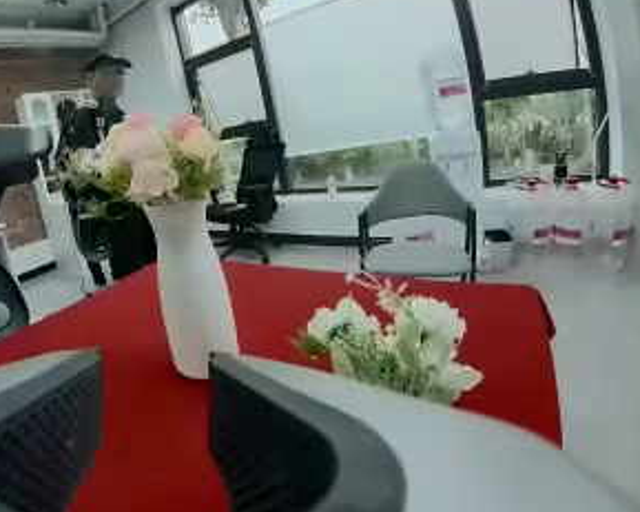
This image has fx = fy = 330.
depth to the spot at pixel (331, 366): 0.451m
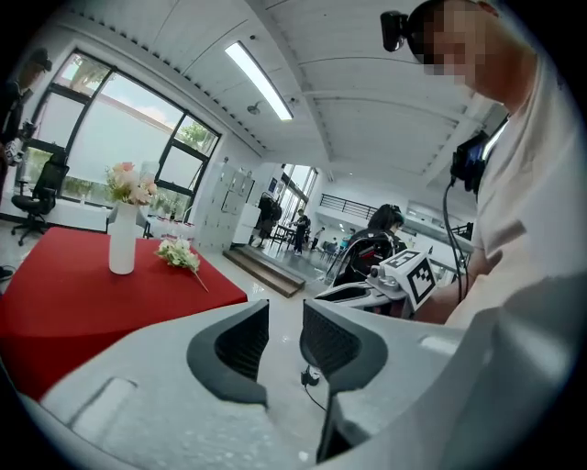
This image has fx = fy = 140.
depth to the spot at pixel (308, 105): 1.407m
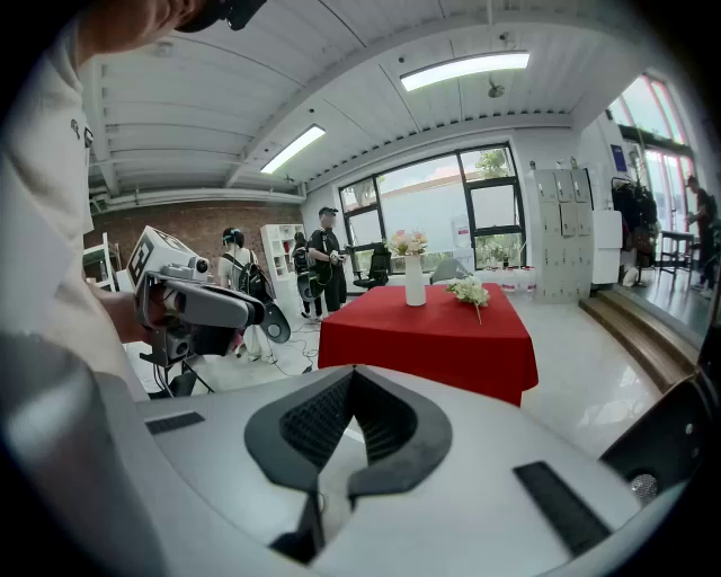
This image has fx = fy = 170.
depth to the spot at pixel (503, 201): 2.229m
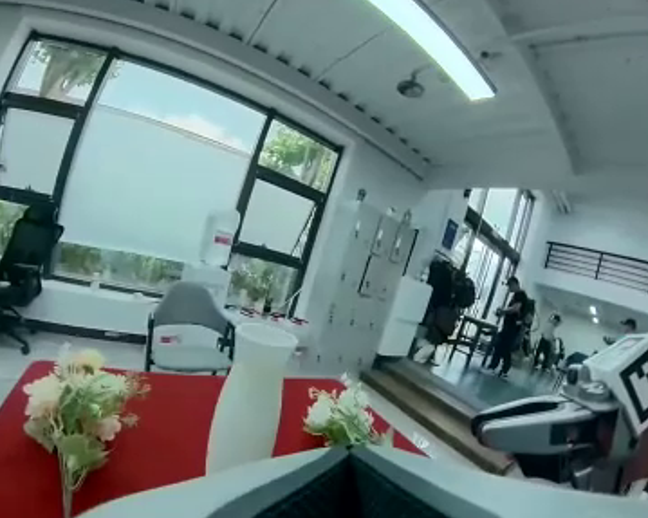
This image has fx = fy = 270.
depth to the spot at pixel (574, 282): 3.787m
